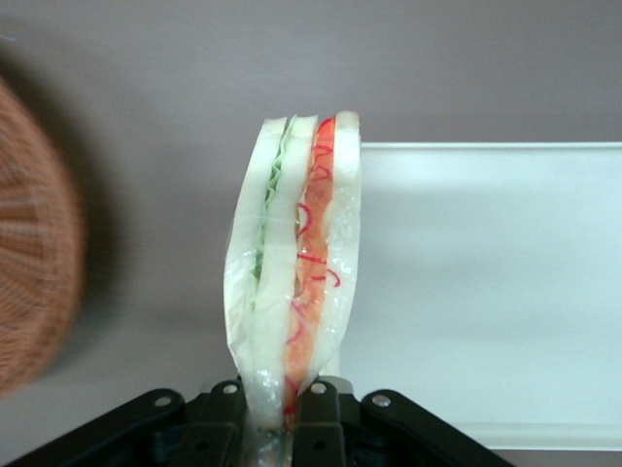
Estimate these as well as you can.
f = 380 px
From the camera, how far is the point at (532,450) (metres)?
0.343 m
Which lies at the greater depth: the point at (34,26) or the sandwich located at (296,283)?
the point at (34,26)
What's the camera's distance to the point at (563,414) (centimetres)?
33.2 cm
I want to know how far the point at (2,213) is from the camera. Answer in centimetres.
28.3 cm
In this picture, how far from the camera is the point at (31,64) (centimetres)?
26.6 cm
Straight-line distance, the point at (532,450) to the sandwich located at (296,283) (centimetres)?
34.8 cm
